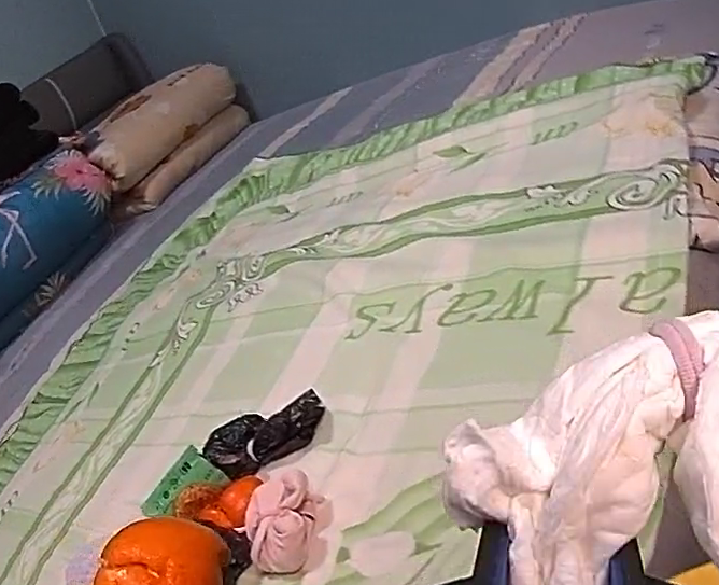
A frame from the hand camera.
<question>Check whether the bed located at <450, 268> lies at a greater depth than the spot at pixel <124, 36>. Return a boolean.</question>
<answer>false</answer>
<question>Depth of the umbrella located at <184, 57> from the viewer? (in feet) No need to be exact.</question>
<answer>I'd need a view that shows the umbrella, and this one doesn't.</answer>
